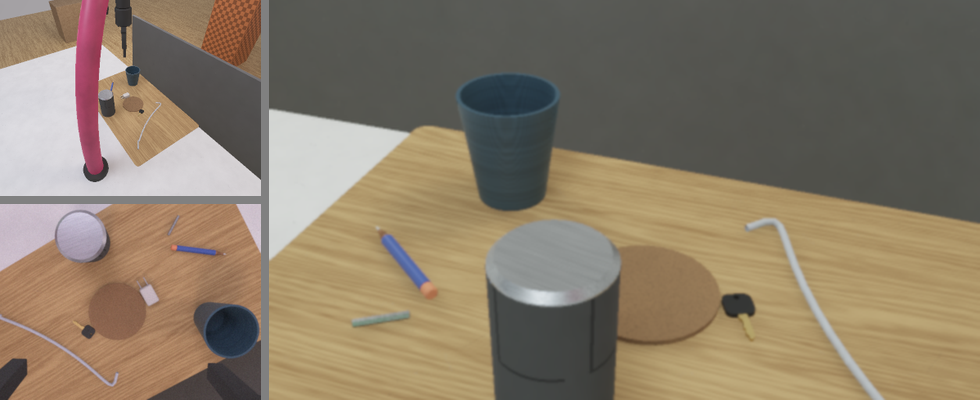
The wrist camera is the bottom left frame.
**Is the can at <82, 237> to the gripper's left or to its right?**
left

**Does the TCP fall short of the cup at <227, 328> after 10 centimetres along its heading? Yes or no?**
yes

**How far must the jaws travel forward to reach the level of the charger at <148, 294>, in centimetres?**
~28.3 centimetres

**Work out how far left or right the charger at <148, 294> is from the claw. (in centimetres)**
5.6 centimetres to the right

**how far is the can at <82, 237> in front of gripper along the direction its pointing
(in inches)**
~7.2 inches

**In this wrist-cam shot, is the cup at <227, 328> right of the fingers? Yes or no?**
yes

